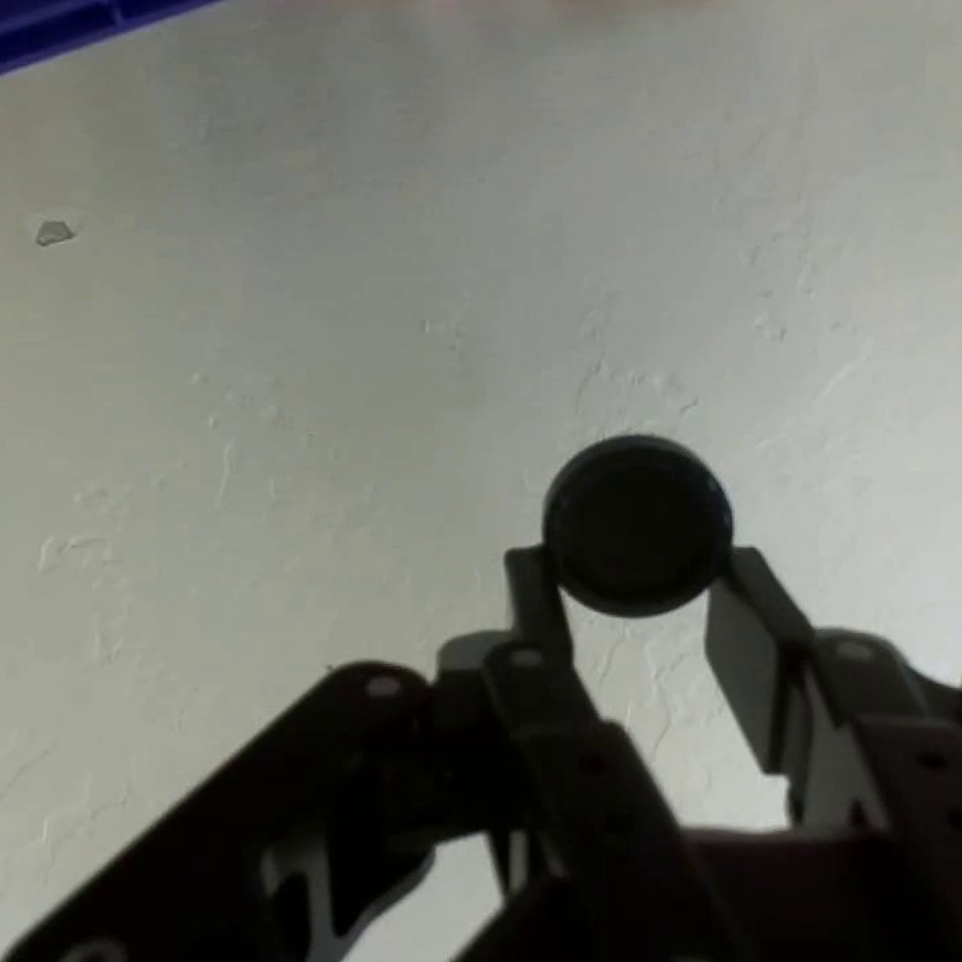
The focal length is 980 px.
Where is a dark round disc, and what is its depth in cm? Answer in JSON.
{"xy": [636, 503], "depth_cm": 16.9}
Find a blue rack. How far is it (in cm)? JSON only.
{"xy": [7, 42], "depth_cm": 20.4}
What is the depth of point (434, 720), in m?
0.122
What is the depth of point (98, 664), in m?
0.339
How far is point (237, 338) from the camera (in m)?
0.351
